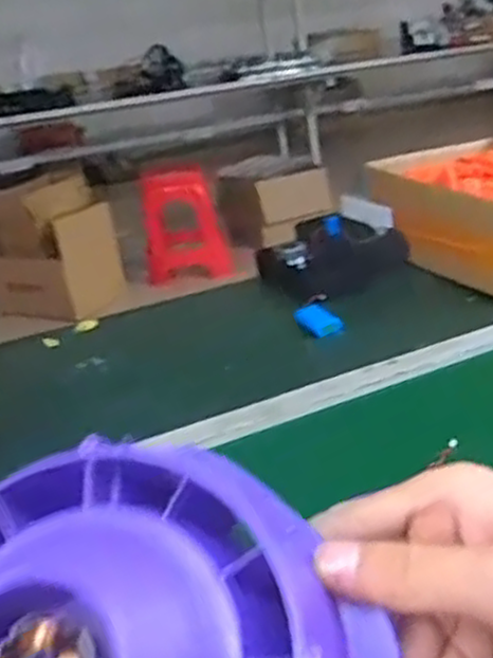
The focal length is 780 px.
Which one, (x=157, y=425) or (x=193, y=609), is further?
(x=157, y=425)

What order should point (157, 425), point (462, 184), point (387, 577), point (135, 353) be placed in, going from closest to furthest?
point (387, 577), point (157, 425), point (135, 353), point (462, 184)

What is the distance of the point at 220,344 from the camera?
1053 millimetres

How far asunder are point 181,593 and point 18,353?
930 mm

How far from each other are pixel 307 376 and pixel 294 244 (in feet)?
0.969

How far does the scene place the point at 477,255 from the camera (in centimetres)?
105.9

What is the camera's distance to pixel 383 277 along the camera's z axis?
1.166 meters

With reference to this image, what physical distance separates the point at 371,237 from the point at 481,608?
3.404 feet

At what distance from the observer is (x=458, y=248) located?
1.085m

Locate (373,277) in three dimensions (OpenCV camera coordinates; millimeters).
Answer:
(190, -76, 1170)

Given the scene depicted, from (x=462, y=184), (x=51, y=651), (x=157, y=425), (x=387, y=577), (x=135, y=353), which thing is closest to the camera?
(x=51, y=651)

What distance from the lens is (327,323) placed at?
0.998m

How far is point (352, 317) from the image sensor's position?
1109 millimetres

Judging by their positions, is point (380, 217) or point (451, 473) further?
point (380, 217)

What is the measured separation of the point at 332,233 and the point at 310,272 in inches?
2.84

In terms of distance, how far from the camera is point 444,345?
3.006 ft

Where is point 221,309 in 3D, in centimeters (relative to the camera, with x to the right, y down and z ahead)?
(-3.2, -2.5, 115.6)

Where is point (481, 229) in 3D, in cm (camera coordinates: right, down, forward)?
(31.1, -13.3, 102.9)

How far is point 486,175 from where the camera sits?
45.87 inches

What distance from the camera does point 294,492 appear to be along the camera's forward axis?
1.199 meters

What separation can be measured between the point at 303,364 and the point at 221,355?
104 mm

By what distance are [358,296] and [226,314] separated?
19.1cm

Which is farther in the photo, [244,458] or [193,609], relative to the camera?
[244,458]
